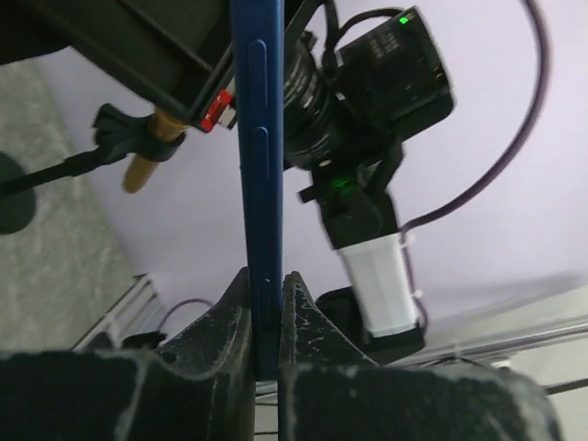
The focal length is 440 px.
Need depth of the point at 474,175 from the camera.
About 79.1 cm.
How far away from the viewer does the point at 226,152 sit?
About 76.6 cm.
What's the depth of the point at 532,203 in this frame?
About 81.9 cm.
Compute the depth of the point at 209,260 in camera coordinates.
About 83.9 cm.
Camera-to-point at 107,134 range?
About 46.4 cm.
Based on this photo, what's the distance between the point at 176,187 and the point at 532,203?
About 66.5 cm.
